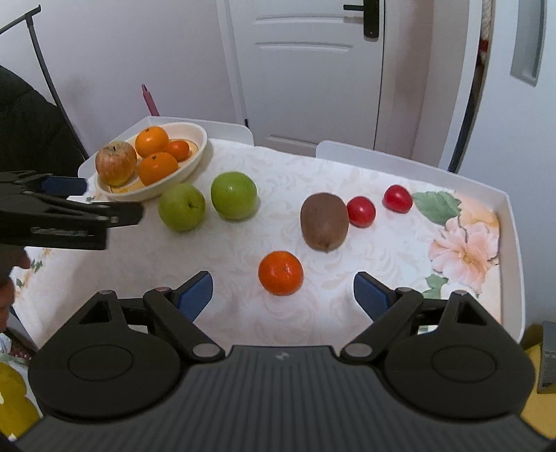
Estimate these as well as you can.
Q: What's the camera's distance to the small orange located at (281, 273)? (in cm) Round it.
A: 21cm
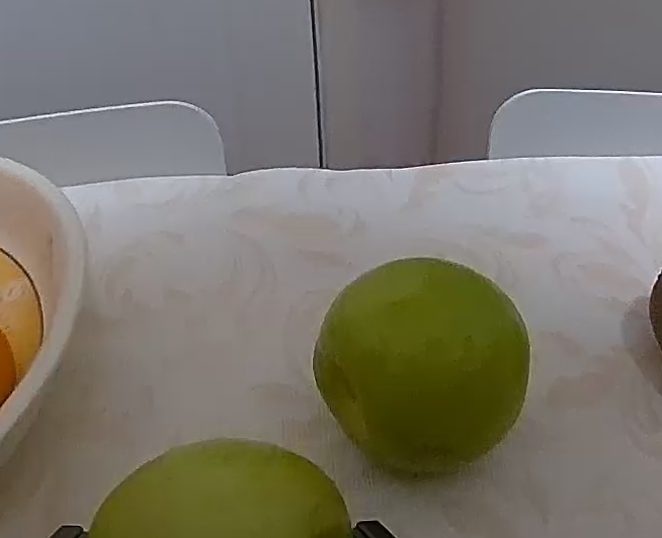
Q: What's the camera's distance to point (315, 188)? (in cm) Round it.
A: 29cm
